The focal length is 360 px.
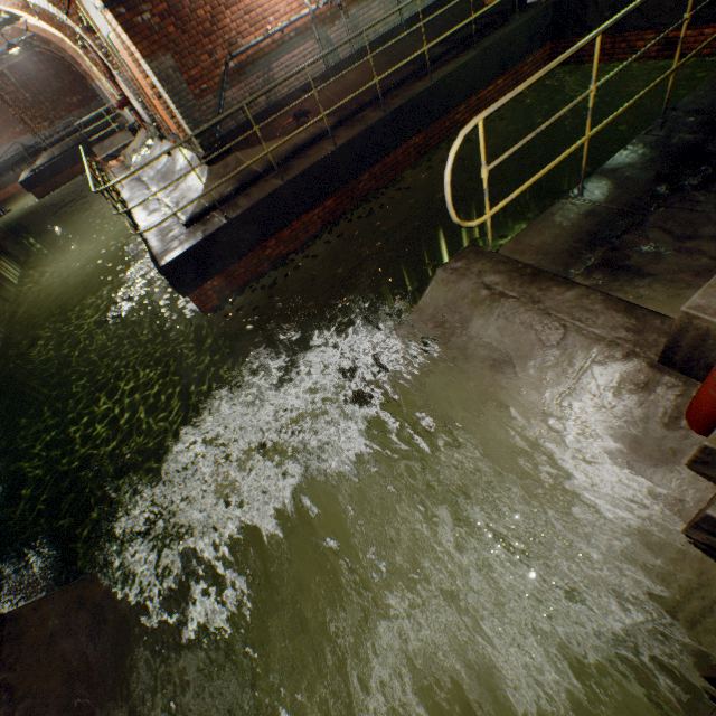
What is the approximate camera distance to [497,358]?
267 centimetres

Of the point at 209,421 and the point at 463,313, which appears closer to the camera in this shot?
the point at 463,313

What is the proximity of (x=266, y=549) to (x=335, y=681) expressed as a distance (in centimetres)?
107

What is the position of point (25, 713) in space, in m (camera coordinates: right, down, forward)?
(-1.98, 2.12, 2.13)

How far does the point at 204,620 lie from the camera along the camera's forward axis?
2383 mm

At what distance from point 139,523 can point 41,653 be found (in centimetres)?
867

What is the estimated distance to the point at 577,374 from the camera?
2295mm

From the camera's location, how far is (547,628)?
189 cm

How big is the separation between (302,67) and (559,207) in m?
4.97

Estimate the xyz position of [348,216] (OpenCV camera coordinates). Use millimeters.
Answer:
(-206, -3062, 7746)

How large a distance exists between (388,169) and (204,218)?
3.97 metres

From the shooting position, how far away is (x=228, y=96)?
7.38 metres

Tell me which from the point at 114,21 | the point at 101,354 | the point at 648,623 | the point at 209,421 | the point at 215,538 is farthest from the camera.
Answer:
the point at 101,354

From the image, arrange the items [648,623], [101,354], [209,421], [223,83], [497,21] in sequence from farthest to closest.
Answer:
[101,354] → [209,421] → [497,21] → [223,83] → [648,623]

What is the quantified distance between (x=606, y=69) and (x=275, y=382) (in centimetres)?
1004

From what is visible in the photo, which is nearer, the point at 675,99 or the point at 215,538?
the point at 215,538

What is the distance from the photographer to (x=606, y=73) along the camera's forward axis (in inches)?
310

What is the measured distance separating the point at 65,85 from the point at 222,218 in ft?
89.2

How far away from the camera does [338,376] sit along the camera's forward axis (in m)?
9.44

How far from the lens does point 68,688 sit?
2238mm

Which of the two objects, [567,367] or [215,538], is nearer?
[567,367]

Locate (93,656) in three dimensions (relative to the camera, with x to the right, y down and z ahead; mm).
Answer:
(-1748, 1970, 2365)

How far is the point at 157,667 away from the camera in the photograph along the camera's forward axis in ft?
7.46
